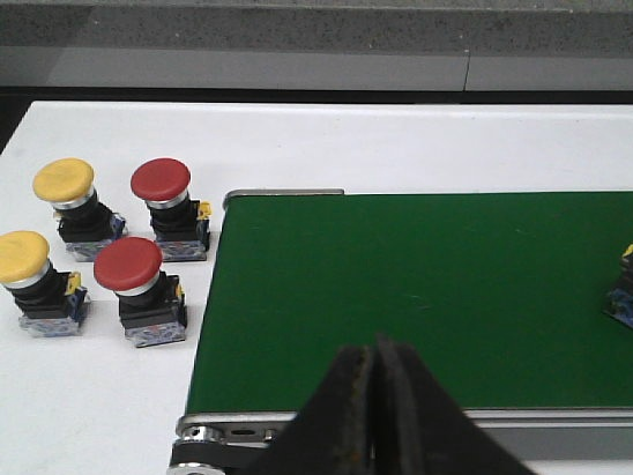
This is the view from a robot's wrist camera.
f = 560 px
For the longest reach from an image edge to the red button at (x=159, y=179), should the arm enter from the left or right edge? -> right
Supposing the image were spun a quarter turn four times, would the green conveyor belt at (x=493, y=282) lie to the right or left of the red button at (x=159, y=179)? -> right
